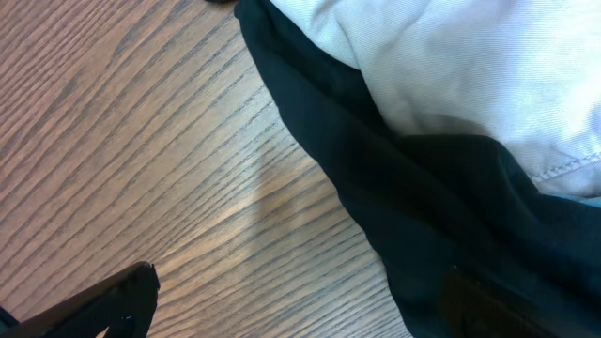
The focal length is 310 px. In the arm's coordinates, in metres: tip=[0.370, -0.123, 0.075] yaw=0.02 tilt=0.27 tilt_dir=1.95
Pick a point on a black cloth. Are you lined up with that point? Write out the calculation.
Black cloth: at (430, 220)
Going straight down, the gripper lands at: (312, 203)
Offset right in the image ≈ 0.049 m
Offset up in the image ≈ 0.010 m, after correcting for the viewing angle (in raw pixels, the point is below the landing spot)
Image right, in the arm's axes = (cos(yaw), sin(yaw)) = (cos(0.02), sin(0.02)) = (1.000, 0.020)
Image up, in the arm's axes = (-sin(yaw), cos(yaw)) = (-0.020, 1.000)
Move = offset right * image right + offset up * image up = 0.049 * (1.000, 0.020) + 0.010 * (-0.020, 1.000) = (0.049, 0.011) m
Target = tip + move = (0.370, -0.123) + (0.049, 0.011) = (0.419, -0.112) m
Distance to move = sqrt(0.049^2 + 0.011^2) = 0.050 m
Lined up (within 0.02 m)? 0.050 >= 0.02, so no
